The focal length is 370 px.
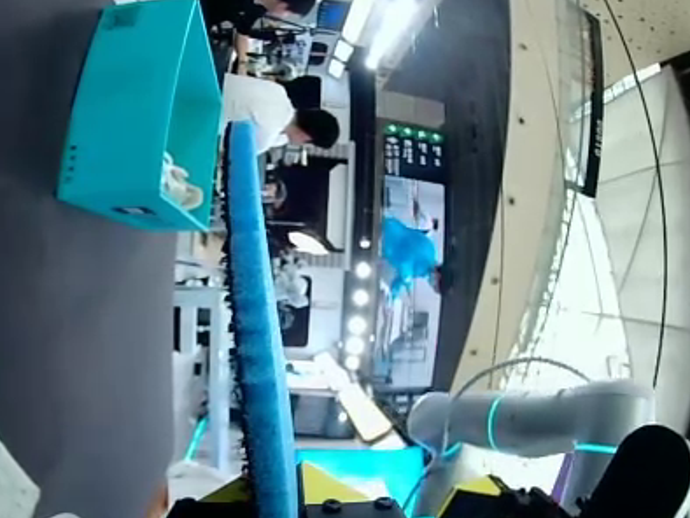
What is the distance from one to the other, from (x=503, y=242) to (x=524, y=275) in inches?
25.13

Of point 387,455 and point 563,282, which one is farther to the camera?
point 563,282

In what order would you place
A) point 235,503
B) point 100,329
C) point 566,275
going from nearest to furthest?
1. point 235,503
2. point 100,329
3. point 566,275

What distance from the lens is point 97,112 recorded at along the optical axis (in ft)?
1.151

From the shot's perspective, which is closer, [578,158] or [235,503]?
[235,503]

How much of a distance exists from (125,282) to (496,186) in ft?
18.995

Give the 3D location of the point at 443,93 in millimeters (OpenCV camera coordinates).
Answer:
(1966, -3224, 6499)

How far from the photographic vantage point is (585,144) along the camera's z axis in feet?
15.002

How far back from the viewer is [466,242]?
6191mm

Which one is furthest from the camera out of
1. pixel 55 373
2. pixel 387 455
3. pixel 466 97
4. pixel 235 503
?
pixel 466 97

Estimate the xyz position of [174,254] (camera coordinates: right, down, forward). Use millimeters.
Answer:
(-465, -23, 944)

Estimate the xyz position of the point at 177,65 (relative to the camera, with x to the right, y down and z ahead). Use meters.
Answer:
(-0.187, -0.243, 0.372)

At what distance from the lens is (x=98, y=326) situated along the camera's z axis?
47.6cm

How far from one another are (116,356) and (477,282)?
19.499ft

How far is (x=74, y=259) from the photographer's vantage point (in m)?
0.396

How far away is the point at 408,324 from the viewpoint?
6.355m

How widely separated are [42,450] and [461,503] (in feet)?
1.441

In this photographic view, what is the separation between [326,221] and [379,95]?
2.657 m

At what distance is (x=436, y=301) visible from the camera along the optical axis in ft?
21.107

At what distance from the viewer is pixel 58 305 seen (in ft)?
1.165

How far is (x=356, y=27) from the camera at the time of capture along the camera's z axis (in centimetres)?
576.7

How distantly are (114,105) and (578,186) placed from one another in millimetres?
5843

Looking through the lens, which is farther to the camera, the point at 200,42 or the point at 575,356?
the point at 575,356
